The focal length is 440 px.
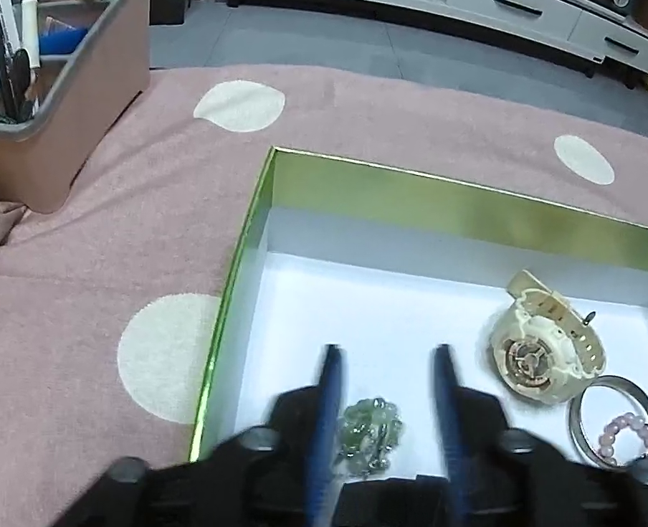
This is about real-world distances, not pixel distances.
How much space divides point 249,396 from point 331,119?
8.85 inches

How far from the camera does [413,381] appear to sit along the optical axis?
0.21 meters

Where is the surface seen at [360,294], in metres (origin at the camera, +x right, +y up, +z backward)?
(0.020, -0.016, -0.235)

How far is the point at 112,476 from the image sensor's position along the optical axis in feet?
0.23

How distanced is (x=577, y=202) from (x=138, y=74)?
37.7 centimetres

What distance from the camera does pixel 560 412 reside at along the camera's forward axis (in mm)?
203

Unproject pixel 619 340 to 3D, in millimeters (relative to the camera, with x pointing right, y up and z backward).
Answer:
(189, -53, -236)

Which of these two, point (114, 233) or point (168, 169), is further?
point (168, 169)

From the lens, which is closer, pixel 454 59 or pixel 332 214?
pixel 332 214

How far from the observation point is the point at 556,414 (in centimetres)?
20.2

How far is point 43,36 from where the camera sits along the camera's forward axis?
0.24 m

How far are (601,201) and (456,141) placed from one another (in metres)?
0.14

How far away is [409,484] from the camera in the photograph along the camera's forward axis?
0.433 ft

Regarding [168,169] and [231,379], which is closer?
[231,379]

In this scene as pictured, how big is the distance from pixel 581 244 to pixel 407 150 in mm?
156

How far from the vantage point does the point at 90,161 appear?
26.9 cm

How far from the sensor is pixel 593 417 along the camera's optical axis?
201 millimetres
